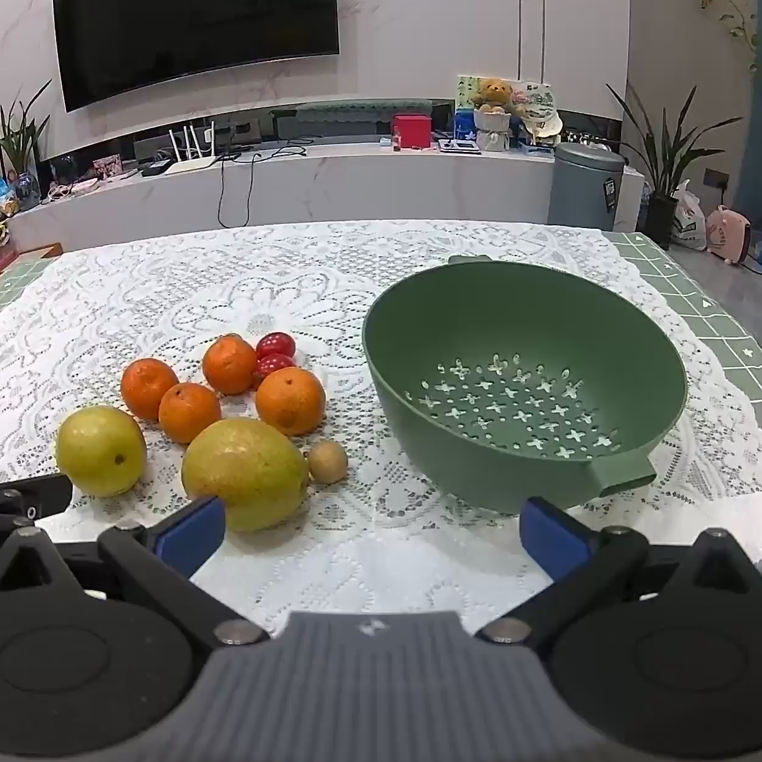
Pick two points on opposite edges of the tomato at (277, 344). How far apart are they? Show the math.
Real span ~ 3.1 cm
Edges: (256, 347), (294, 343)
Apparent span = sqrt((294 - 256)**2 + (347 - 343)**2) = 38 px
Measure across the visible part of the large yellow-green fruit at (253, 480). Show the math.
Real span ~ 6.6 cm
Edges: (199, 434), (293, 513)
Apparent span = sqrt((293 - 199)**2 + (513 - 434)**2) = 123 px
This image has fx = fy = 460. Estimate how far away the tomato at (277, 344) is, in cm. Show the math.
Distance from the camera = focal length * real span / apparent span = 460 * 3.1 / 38 = 37.5 cm
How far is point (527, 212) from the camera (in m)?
1.57
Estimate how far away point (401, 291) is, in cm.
30.2
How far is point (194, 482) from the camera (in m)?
0.22
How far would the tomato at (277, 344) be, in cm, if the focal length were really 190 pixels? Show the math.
Distance from the camera = focal length * real span / apparent span = 190 * 3.1 / 38 = 15.5 cm
